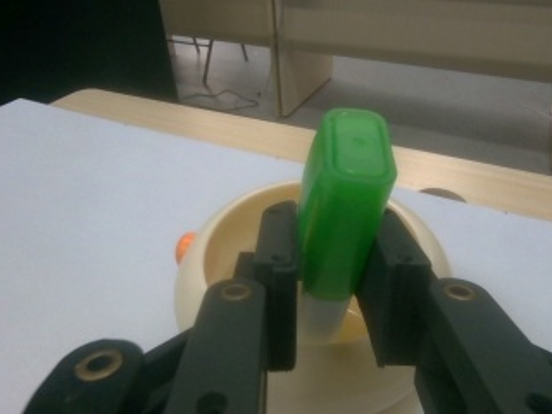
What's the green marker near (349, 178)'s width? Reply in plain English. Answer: The width of the green marker near (349, 178) is 0.7 inches.
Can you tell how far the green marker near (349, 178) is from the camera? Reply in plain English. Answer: From the lens, the green marker near (349, 178) is about 2.9 inches away.
